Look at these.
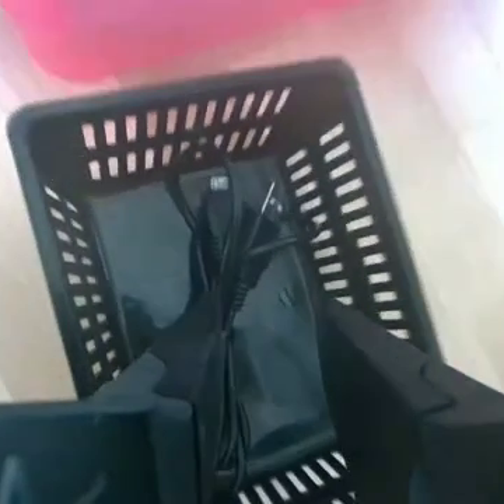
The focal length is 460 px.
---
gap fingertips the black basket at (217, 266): 7.3 centimeters.
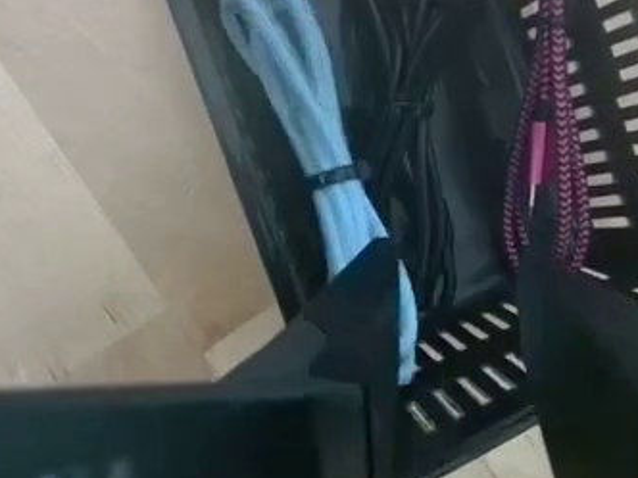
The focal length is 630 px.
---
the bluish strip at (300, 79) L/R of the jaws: Left.
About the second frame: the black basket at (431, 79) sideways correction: Left by 0.5 centimeters.
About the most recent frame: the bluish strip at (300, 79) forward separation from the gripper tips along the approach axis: 4.2 centimeters.
